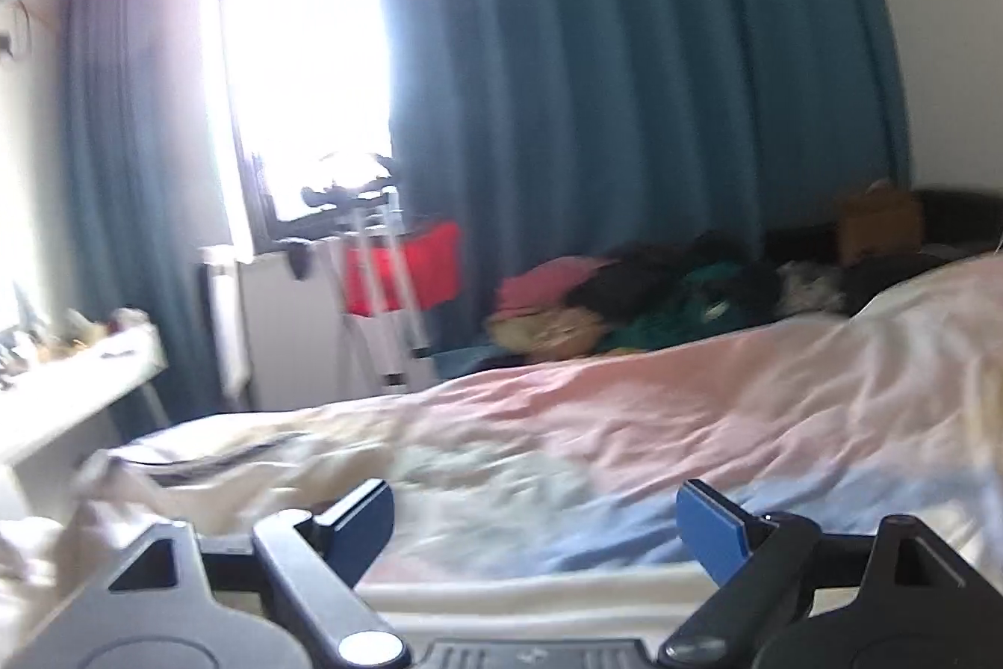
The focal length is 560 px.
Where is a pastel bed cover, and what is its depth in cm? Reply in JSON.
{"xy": [964, 404], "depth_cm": 46.1}
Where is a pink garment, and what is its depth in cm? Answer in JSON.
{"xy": [541, 289], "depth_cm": 152.1}
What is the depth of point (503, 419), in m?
0.632
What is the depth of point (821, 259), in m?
1.641
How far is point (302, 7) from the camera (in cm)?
159.2
